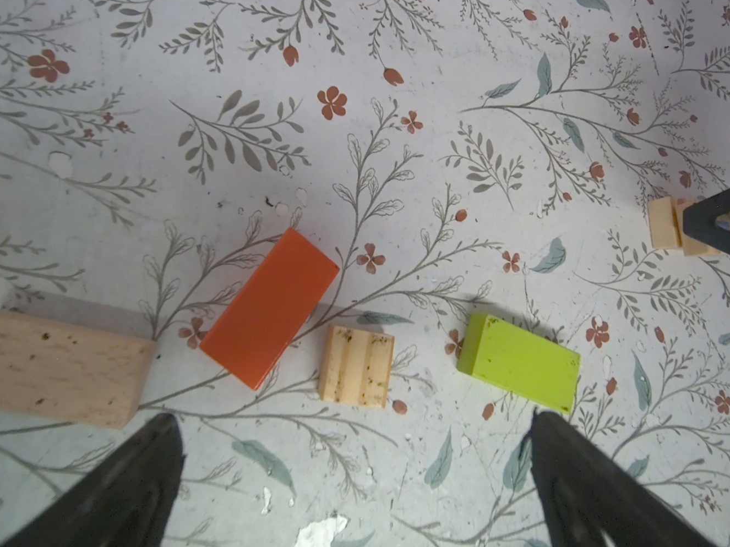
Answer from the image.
Q1. What is the true length of the lime green rectangular block at (x=507, y=357), not its size in pixels?
A1. 0.063 m

Q2. Is the red-orange bar at (x=246, y=342) more than 0.04 m wide, edge to edge?
A2. no

Q3. Given the red-orange bar at (x=246, y=342) and the lime green rectangular block at (x=507, y=357), return the one farther from the camera.
A3. the lime green rectangular block

